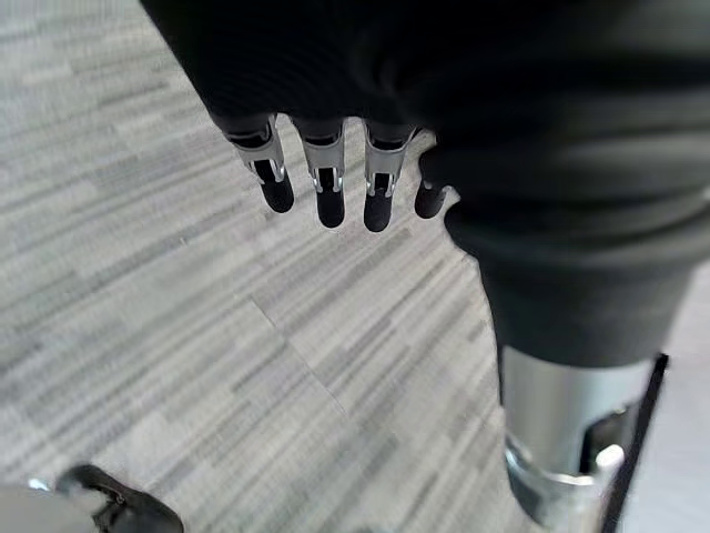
What is the distance between the camera and point (225, 488) in cm? Write numbers in words.

fifty-one centimetres

If I'm looking through this camera, how far away is point (66, 118) in cm? Write numbers in words.

fifty-six centimetres

how far between point (282, 177) and point (544, 472)
Measure in cm. Write numbers in words.

fifteen centimetres

Compared with point (282, 177), is point (100, 365) closer to the camera?

no

What's the camera depth reading for point (131, 202) in cm? Write numbers in words.

fifty-six centimetres

